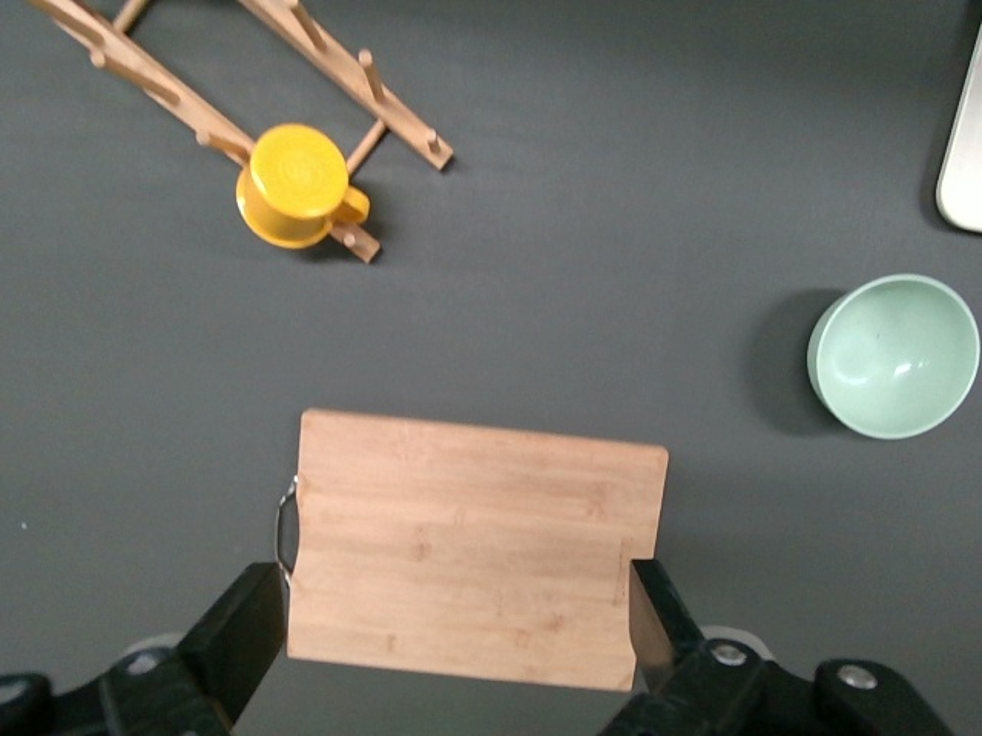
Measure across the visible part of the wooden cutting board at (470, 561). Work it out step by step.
Physical span ~ 24.0 cm
Endpoints: (459, 675), (485, 428)
Span in the image = sqrt((485 - 459)**2 + (675 - 428)**2) = 248 px
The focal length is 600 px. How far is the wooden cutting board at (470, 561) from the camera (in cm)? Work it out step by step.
Distance = focal length * physical span / span in the image = 600 * 24.0 / 248 = 58.1 cm
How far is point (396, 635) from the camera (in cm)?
55.6
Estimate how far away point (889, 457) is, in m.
0.55
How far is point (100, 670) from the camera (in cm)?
57.0
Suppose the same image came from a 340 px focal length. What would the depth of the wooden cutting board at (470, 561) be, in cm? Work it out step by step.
Distance = focal length * physical span / span in the image = 340 * 24.0 / 248 = 32.9 cm
